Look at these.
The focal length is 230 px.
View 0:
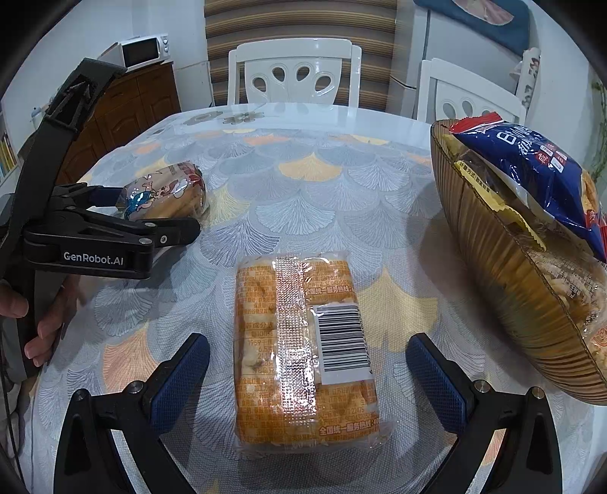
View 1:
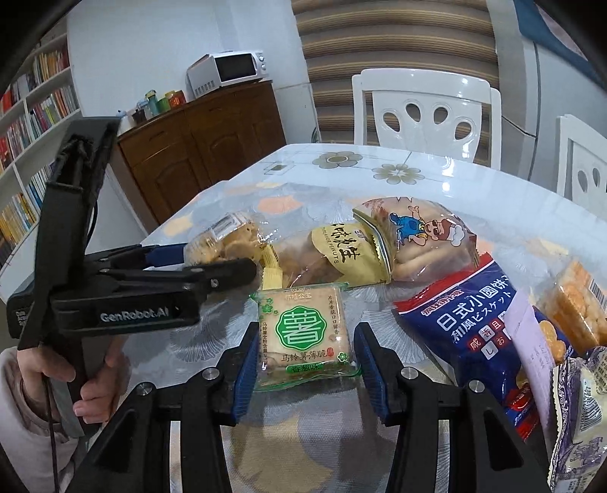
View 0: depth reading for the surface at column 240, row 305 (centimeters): 9.8
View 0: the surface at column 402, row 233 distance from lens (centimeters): 15.2
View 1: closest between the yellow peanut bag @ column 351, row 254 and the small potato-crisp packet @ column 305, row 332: small potato-crisp packet
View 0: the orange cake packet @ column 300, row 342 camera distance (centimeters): 8.7
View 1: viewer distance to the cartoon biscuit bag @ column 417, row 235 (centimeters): 13.4
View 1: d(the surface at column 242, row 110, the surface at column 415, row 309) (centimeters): 146.9
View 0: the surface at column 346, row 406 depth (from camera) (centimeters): 7.2
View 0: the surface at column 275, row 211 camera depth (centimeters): 16.5
